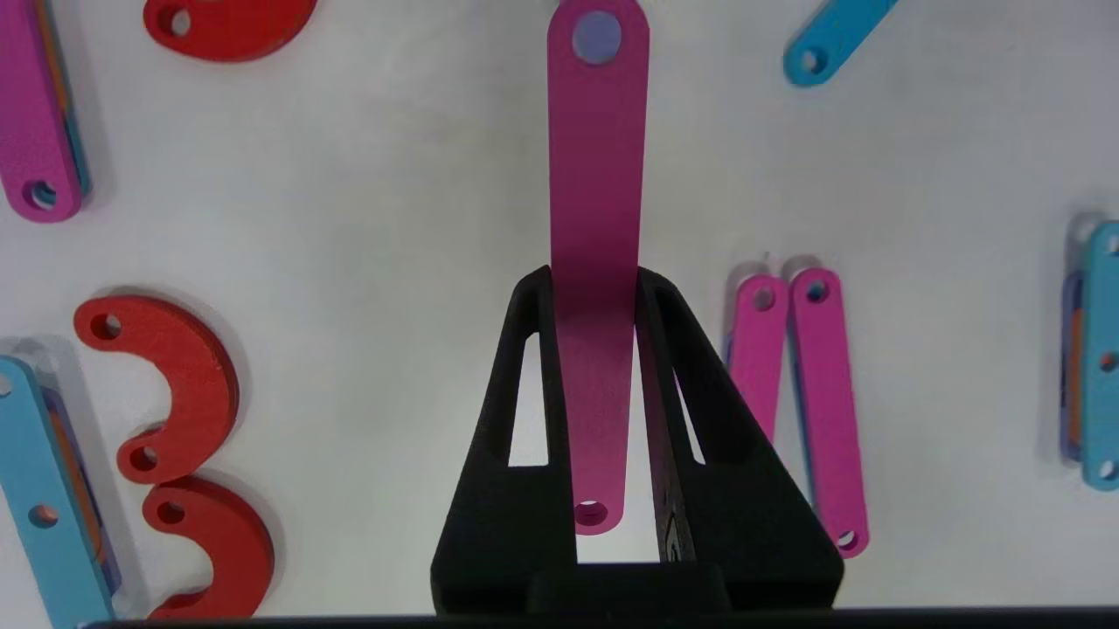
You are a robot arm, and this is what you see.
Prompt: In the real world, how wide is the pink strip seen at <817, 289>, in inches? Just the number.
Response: 0.9

